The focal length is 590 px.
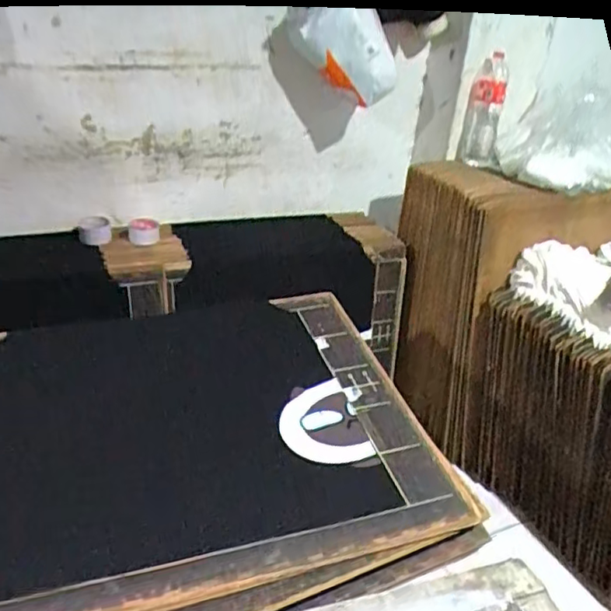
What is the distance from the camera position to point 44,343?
1.051m

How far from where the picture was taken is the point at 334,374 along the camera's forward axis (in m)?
1.086

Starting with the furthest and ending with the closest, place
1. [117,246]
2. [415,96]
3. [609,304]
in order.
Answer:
[415,96] > [117,246] > [609,304]

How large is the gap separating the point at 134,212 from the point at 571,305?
1.313m

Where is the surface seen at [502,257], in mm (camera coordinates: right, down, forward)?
(539, -131, 1618)

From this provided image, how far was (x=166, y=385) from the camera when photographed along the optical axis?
106.2 cm

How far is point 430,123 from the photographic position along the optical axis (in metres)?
1.905

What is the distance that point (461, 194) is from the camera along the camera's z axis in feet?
5.389

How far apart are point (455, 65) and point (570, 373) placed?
3.140ft

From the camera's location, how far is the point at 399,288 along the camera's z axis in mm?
1828

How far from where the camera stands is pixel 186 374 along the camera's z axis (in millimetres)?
1074

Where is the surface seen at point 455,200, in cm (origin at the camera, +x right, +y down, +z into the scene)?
(42.1, -29.6, 166.3)

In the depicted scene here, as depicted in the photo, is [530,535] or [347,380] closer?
[347,380]

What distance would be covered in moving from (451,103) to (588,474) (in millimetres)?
1131

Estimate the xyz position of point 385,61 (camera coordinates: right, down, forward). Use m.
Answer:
(0.221, -0.670, 1.626)

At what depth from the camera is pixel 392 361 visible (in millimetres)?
1949

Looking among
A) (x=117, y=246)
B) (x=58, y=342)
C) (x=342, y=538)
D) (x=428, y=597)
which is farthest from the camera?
(x=117, y=246)

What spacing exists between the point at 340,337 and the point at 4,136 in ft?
3.151

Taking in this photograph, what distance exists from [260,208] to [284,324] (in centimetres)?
91.5

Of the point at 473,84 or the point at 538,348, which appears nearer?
the point at 538,348

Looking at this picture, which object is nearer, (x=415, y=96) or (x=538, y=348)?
(x=538, y=348)

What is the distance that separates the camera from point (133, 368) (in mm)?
1078

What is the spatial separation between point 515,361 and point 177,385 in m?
0.966
